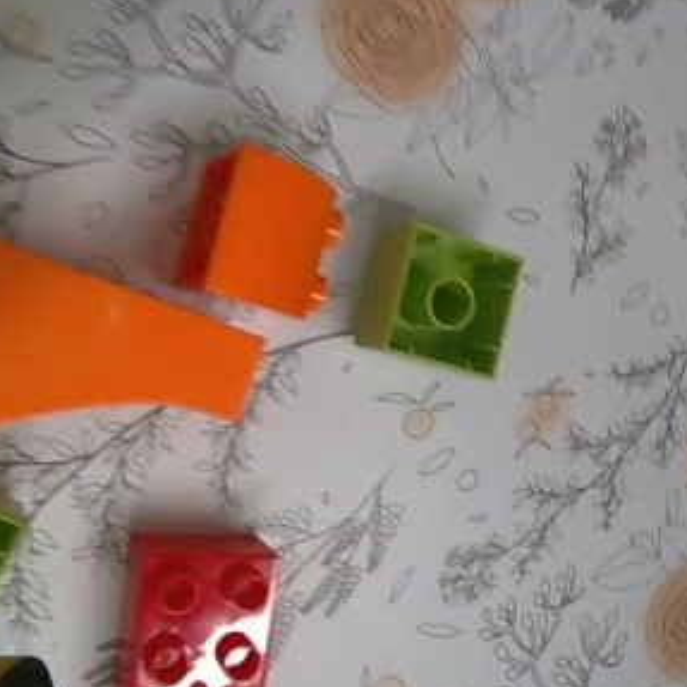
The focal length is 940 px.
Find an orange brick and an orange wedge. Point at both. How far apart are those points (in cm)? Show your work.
Orange brick: at (259, 226), depth ≈ 19.7 cm
Orange wedge: at (65, 362), depth ≈ 18.0 cm
Gap in the image plane ≈ 4.5 cm
Depth gap = 19.7 - 18.0 = 1.7 cm
Straight-line distance = sqrt(gap in the image plane^2 + depth gap^2) = sqrt(4.5^2 + 1.7^2) = 4.8 cm
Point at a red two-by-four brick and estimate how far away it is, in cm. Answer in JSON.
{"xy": [195, 678], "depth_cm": 20.8}
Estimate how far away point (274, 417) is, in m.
0.232
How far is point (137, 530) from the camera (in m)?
0.219
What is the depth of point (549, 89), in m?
0.259
